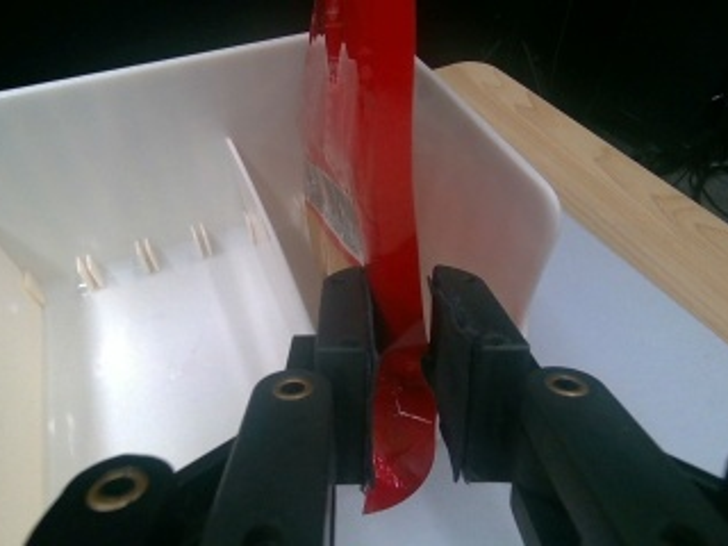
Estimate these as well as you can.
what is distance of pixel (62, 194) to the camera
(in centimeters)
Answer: It's 19.4 cm away.
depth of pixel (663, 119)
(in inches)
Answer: Pixel (663, 119) sits about 50.3 in away.
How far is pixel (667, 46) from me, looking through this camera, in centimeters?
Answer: Estimated at 118.3 cm.
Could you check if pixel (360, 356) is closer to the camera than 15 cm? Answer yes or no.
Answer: yes
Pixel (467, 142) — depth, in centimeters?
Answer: It's 17.9 cm away.
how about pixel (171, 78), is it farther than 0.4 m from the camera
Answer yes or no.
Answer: no
